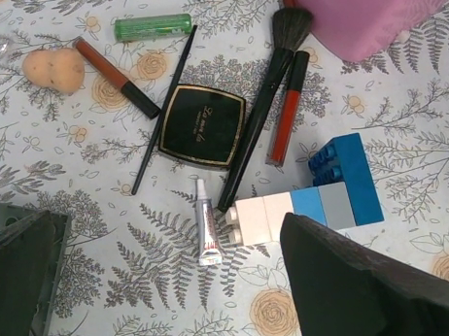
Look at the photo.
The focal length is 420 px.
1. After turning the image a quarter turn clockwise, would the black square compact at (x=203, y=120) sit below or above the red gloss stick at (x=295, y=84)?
above
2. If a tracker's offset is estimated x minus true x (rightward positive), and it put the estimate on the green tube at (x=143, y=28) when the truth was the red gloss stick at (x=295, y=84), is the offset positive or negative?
negative
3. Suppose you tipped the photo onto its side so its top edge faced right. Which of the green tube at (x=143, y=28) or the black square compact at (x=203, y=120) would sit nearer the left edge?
the black square compact
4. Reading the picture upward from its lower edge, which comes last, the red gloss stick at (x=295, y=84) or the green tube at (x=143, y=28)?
the green tube
